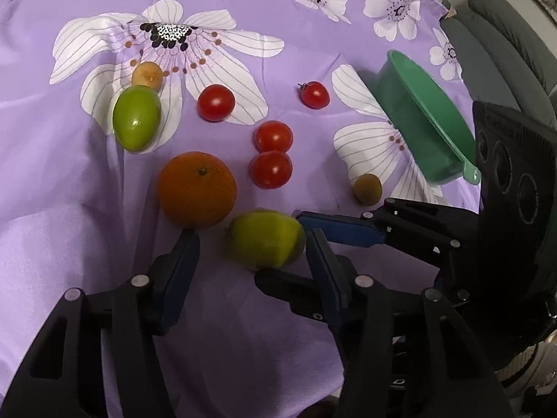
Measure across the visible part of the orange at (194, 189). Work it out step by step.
Actual span ≈ 4.2 cm
Endpoints: (157, 189), (237, 189)
Span in the image = 237 - 157 = 80 px
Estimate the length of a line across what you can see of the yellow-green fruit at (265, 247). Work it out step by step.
Actual span ≈ 3.2 cm
Endpoints: (265, 209), (265, 268)
Span in the image = 268 - 209 = 59 px
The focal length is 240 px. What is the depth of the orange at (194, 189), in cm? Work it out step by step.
Distance from the camera = focal length * actual span / span in the image = 240 * 4.2 / 80 = 12.6 cm
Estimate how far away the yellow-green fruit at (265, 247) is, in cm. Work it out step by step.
Distance from the camera = focal length * actual span / span in the image = 240 * 3.2 / 59 = 13.0 cm
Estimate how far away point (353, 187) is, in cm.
19.8
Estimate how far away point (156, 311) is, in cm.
6.4
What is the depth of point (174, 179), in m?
0.116
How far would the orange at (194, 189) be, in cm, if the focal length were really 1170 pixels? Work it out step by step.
Distance from the camera = focal length * actual span / span in the image = 1170 * 4.2 / 80 = 61.4 cm
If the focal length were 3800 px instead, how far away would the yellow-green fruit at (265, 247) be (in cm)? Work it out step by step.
Distance from the camera = focal length * actual span / span in the image = 3800 * 3.2 / 59 = 206.1 cm
